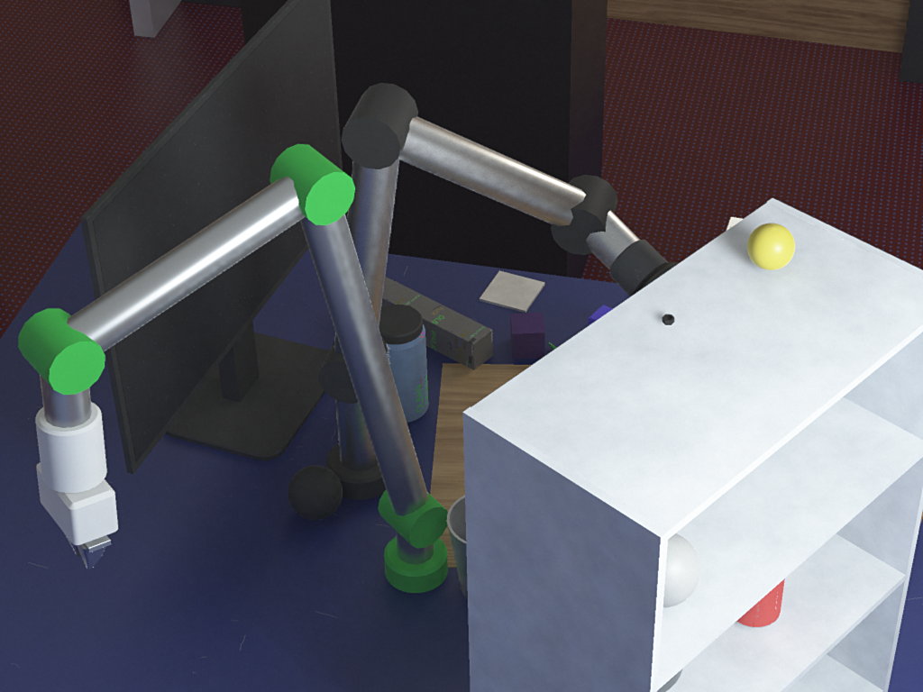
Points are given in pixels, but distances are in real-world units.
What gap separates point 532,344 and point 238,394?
390 mm

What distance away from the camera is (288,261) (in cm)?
239.5

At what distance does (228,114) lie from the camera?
213.7 cm

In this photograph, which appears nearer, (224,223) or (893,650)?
(224,223)

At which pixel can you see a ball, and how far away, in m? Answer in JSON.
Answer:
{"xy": [315, 492], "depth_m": 2.177}

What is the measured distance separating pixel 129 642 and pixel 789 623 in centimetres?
74.2

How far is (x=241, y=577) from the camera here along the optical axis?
2150 millimetres

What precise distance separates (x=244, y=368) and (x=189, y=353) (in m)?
0.189

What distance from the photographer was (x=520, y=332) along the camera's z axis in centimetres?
242.0

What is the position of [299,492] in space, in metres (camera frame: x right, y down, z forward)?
(-0.191, 0.173, 2.182)

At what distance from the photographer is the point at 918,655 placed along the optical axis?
80.23 inches

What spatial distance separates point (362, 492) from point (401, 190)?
1.504m

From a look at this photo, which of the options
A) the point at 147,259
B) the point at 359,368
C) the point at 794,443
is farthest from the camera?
the point at 147,259

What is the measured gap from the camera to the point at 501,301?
2537mm

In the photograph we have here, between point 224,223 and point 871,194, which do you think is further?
point 871,194

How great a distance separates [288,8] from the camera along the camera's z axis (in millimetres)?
2226

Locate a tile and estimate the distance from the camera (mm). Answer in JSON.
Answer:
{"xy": [512, 291], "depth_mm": 2553}

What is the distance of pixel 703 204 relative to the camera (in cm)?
411.0

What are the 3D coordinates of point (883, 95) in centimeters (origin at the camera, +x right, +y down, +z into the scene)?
(101.7, -60.5, 444.8)
